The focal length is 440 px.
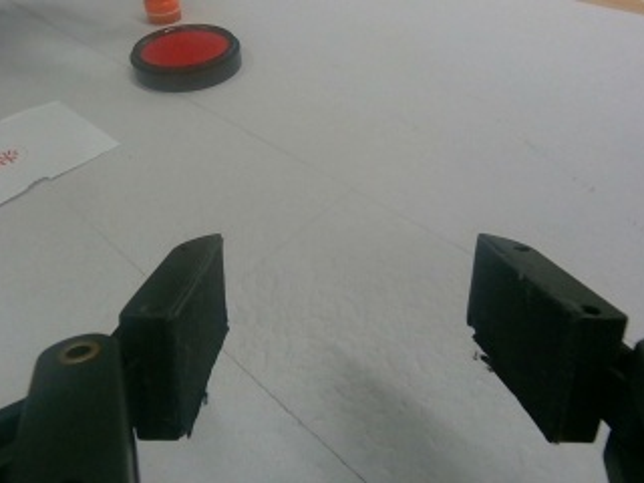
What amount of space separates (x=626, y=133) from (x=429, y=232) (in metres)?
0.132

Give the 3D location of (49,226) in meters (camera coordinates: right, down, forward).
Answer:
(-0.117, -0.007, 0.184)

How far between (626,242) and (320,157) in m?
0.135

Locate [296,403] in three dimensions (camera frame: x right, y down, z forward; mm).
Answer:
(-8, 49, 133)

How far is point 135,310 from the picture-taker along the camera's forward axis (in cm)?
6.9

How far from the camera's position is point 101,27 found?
1.071 ft

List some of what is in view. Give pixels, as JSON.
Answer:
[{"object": "stamp", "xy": [162, 11]}]

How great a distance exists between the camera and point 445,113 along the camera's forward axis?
24.2 cm

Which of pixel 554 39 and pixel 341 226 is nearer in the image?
pixel 341 226

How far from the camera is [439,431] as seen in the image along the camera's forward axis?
0.419 ft

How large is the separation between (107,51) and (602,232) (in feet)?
1.037

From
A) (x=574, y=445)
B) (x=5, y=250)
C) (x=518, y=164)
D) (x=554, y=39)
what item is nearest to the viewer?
(x=574, y=445)

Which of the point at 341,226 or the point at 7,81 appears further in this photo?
the point at 7,81

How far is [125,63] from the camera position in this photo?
0.286 meters

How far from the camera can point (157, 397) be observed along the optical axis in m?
0.069

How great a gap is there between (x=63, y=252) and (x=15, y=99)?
0.146 metres

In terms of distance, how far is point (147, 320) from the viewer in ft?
0.219

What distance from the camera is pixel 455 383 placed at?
0.138 meters
